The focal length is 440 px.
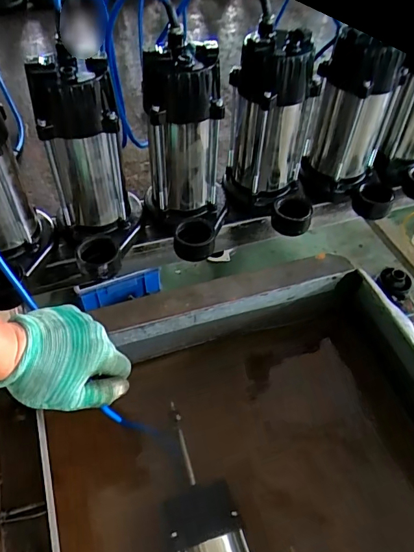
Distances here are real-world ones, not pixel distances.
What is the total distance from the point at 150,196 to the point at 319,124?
0.28 m

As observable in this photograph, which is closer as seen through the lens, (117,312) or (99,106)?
(99,106)

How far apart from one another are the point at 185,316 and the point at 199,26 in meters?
1.05

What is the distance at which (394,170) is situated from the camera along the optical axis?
72.1 cm

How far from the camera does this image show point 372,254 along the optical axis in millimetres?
1811

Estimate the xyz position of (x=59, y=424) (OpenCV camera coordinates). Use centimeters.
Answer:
(-21.8, 21.8, 64.3)

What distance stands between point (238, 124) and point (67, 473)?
548mm

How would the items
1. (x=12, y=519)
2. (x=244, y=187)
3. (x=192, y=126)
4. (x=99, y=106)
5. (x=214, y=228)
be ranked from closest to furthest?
(x=12, y=519) → (x=99, y=106) → (x=192, y=126) → (x=214, y=228) → (x=244, y=187)

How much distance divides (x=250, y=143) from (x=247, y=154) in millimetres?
23

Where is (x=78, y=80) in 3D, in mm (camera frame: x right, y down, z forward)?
(-135, -205, 459)

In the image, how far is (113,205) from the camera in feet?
1.90

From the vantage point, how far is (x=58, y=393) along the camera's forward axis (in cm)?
40.9

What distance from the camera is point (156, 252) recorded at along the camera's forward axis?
64.5cm

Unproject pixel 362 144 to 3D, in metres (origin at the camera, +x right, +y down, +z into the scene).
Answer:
(0.229, -0.194, 0.644)

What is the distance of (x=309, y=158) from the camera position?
27.82 inches

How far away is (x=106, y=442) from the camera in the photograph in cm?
62.1

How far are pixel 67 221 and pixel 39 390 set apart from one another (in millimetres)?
253

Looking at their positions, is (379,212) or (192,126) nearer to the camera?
(192,126)

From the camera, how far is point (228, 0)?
1.45 meters

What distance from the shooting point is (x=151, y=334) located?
1.846ft

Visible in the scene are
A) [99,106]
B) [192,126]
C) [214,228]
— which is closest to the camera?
[99,106]

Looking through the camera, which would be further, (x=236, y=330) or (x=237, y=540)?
(x=236, y=330)

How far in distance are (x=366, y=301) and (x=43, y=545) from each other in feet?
1.54
